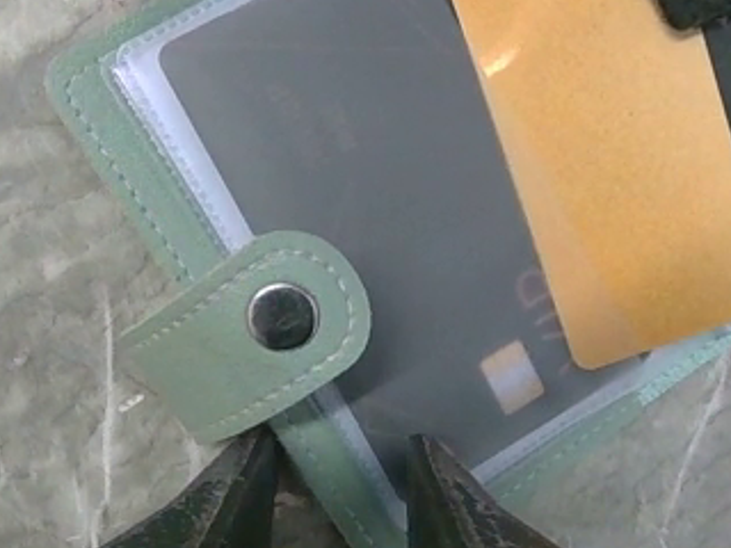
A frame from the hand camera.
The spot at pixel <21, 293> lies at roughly 14.2 cm from the camera.
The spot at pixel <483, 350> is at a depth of 15.3 cm.
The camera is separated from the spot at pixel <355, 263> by 14.8 cm.
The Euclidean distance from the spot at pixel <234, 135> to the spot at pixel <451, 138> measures 3.5 cm.
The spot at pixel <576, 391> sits 15.8 cm from the camera.
